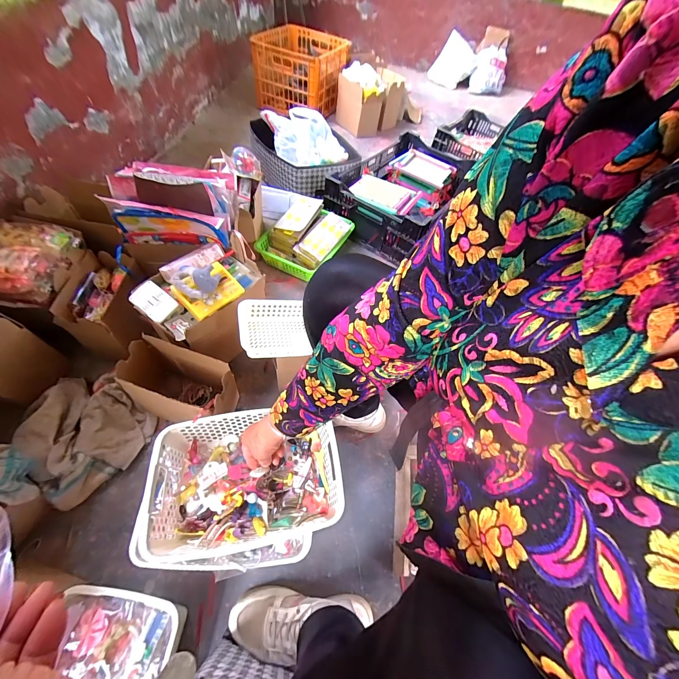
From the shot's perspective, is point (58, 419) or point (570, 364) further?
point (58, 419)

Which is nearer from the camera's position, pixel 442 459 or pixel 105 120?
pixel 442 459

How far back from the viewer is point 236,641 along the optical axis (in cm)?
47.6

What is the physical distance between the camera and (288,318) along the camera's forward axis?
66.2 cm

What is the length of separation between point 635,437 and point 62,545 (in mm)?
829

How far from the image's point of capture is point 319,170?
1.09 meters

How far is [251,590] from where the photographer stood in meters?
0.53

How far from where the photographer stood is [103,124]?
1042 millimetres

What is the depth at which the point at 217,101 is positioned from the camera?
6.368 ft

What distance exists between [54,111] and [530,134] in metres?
1.32

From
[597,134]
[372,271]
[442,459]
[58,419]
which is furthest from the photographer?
[58,419]

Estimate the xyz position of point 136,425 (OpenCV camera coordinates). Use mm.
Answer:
(-460, 194, 657)

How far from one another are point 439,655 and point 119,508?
24.91 inches

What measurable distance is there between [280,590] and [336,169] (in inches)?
49.41

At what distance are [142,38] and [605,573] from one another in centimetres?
199.3

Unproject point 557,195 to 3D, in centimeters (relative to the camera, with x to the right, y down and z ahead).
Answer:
(11.3, -7.5, 15.1)

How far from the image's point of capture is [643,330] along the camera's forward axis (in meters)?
0.11

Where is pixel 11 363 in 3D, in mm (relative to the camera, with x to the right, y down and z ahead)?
(-699, 52, 616)

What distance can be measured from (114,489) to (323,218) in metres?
0.93

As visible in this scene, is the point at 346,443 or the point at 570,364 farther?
the point at 346,443

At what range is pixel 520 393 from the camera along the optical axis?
17.8 cm

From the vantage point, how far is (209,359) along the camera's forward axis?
0.59 m

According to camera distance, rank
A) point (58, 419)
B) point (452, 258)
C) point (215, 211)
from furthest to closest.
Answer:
point (215, 211) → point (58, 419) → point (452, 258)
